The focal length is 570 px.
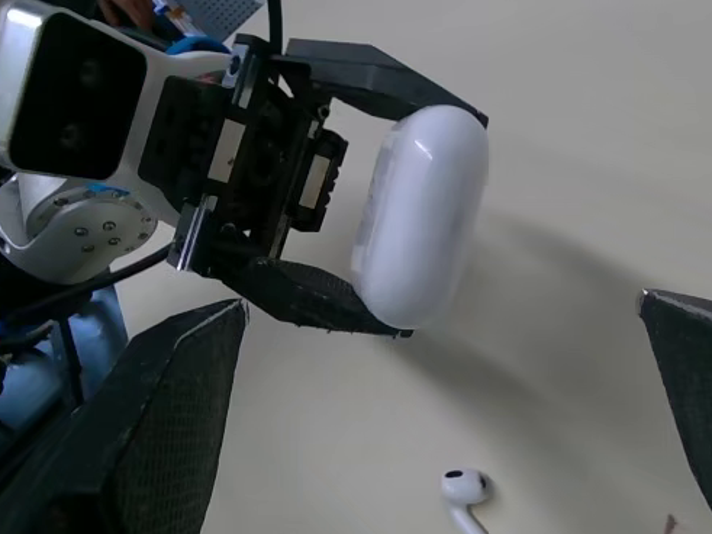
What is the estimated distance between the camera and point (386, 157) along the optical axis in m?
0.14

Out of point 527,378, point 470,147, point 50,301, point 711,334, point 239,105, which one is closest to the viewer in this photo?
point 711,334

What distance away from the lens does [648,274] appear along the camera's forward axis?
218mm

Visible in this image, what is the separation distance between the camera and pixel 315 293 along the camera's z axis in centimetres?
16.2

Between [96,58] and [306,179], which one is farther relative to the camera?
[306,179]

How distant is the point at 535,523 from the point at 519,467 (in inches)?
0.78

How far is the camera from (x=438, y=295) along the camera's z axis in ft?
0.41

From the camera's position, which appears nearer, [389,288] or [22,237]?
[389,288]

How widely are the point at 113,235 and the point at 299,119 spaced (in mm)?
136

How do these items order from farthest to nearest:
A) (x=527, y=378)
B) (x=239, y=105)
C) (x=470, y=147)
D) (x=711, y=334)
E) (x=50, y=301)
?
(x=50, y=301) → (x=527, y=378) → (x=239, y=105) → (x=470, y=147) → (x=711, y=334)

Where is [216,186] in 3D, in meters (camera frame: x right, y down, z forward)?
(-0.043, -0.025, 0.179)

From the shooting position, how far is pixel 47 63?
0.454ft

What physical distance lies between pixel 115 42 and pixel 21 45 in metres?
0.02

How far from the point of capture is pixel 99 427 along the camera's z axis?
64 millimetres

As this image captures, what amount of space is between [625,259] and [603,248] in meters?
0.01

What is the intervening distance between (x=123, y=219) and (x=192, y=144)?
0.383 ft

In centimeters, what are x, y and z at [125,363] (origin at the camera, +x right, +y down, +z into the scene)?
(-2.9, 1.2, 7.5)

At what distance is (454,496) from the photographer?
202mm

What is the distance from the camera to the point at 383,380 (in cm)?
26.1

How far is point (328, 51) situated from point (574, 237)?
0.14 m

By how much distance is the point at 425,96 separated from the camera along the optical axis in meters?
0.15

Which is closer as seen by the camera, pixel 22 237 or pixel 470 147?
pixel 470 147

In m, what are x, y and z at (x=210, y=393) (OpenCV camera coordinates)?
(-0.021, 0.019, 0.086)
